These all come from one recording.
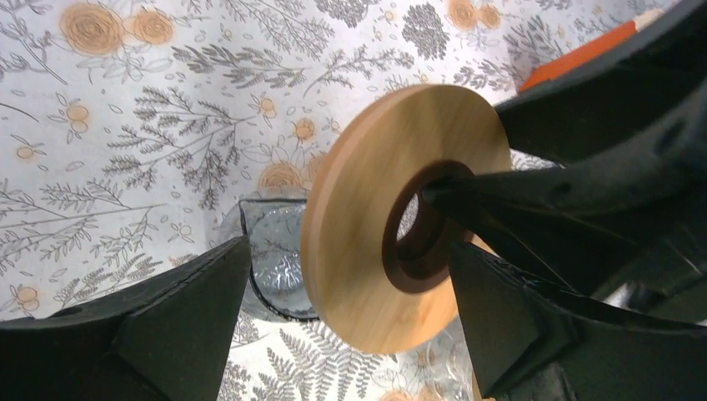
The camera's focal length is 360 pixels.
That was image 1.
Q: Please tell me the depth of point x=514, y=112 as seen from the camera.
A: Approx. 6 in.
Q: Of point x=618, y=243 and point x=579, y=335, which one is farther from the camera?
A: Point x=618, y=243.
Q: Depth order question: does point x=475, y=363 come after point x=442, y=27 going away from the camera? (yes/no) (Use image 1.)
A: No.
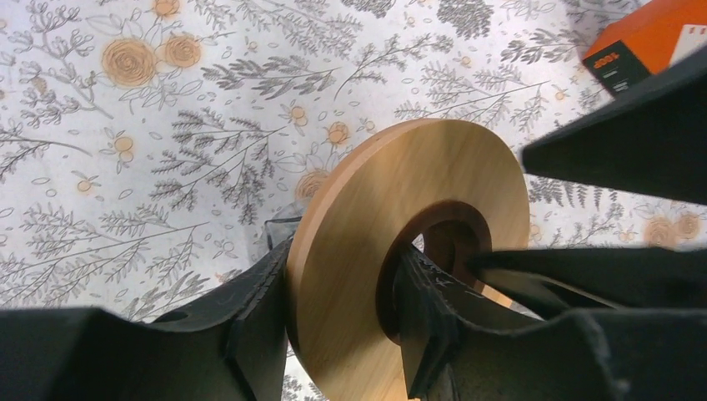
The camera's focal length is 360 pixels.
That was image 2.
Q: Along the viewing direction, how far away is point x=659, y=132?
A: Approx. 5 in.
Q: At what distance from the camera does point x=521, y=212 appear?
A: Approx. 6 in.
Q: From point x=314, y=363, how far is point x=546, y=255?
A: Approx. 3 in.
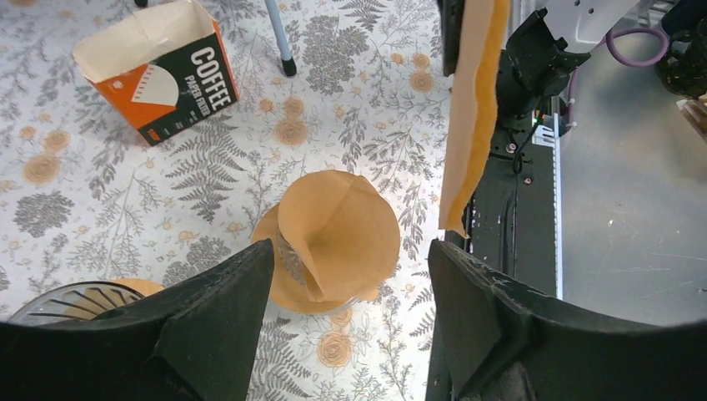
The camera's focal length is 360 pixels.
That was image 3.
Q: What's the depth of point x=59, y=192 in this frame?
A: Approx. 17 in.
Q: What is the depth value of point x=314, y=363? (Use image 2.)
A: Approx. 5 in.
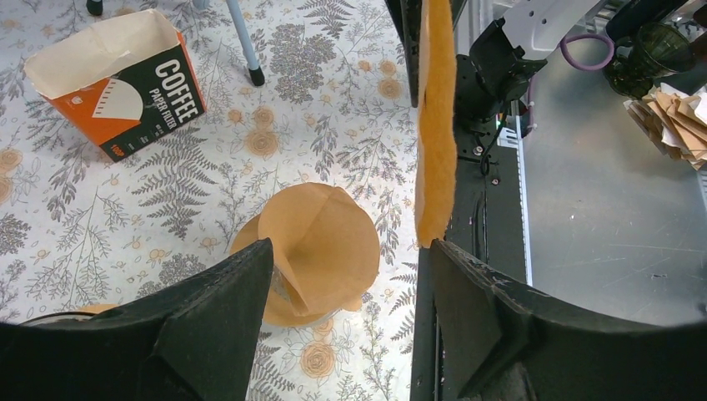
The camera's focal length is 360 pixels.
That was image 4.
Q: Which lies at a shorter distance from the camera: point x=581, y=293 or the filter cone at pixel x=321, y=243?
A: The filter cone at pixel x=321, y=243.
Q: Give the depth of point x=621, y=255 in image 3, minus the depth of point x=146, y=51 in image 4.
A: 4 in.
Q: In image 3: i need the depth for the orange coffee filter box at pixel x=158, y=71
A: Approx. 15 in.
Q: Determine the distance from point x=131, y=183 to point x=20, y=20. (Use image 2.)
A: Approx. 6 in.
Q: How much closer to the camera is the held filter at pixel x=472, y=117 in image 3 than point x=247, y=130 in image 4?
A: 16 in.
